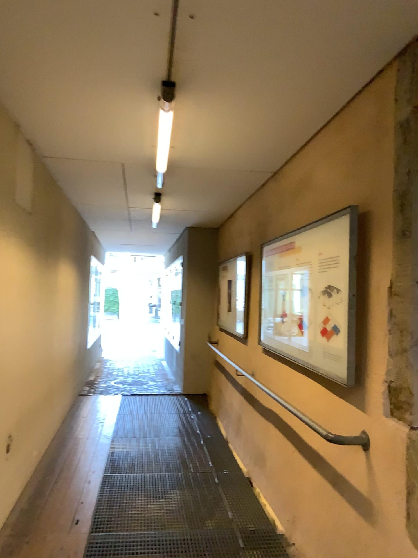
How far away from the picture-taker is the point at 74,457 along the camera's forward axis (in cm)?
418

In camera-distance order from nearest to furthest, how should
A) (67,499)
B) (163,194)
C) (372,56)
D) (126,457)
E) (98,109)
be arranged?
(372,56) → (98,109) → (67,499) → (126,457) → (163,194)

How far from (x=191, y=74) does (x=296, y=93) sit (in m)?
0.55

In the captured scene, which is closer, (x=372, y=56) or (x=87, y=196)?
(x=372, y=56)

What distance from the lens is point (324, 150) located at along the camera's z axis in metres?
2.87

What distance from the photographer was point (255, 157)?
3.51 meters

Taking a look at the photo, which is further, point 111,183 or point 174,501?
point 111,183

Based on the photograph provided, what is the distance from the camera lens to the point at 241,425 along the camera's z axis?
4520 mm

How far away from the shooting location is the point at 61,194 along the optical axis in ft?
15.2

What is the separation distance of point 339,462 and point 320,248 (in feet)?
3.79

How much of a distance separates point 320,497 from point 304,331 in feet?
3.08

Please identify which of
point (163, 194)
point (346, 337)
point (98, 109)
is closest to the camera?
point (346, 337)

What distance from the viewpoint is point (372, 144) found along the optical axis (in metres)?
2.22

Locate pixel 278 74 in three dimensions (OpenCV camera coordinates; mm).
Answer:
(321, -947, 2174)

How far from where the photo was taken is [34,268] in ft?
12.1

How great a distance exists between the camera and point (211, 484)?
12.4 ft

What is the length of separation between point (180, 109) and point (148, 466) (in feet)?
9.87

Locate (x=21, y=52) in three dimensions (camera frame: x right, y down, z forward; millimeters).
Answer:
(-839, -1003, 2078)

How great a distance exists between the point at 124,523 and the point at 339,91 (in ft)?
9.66

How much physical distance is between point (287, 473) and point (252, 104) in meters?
2.33

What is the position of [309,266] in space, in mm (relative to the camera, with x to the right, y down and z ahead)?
(610, -70, 2863)

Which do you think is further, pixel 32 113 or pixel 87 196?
pixel 87 196

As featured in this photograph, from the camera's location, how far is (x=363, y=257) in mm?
2254
